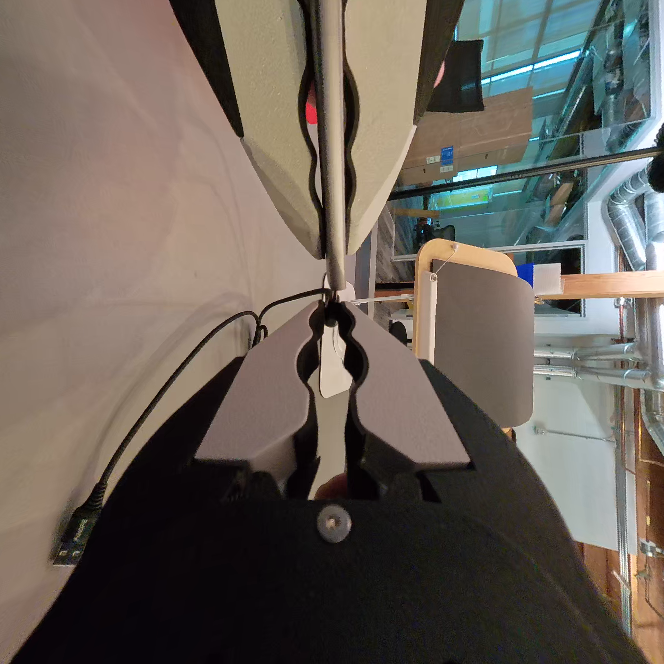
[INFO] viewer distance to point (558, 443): 386 cm.
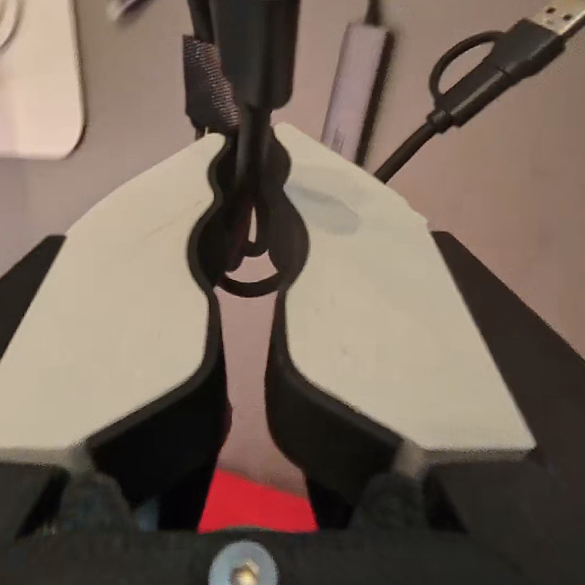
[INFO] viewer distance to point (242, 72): 9 cm.
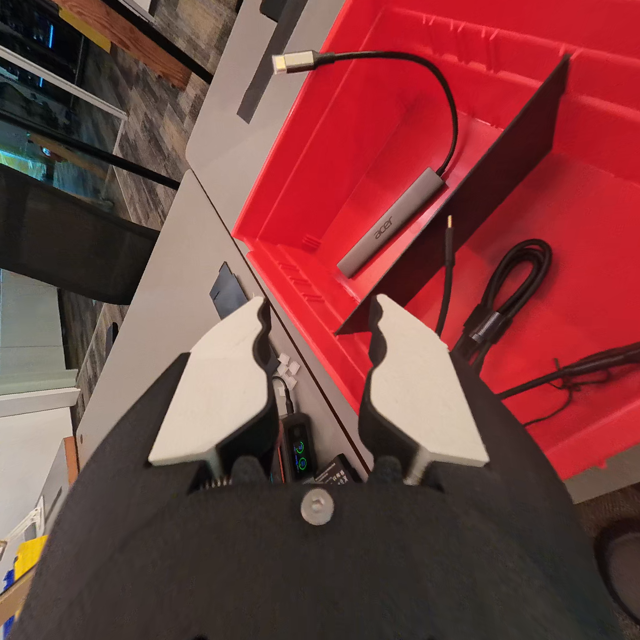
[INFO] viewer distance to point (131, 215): 279 cm.
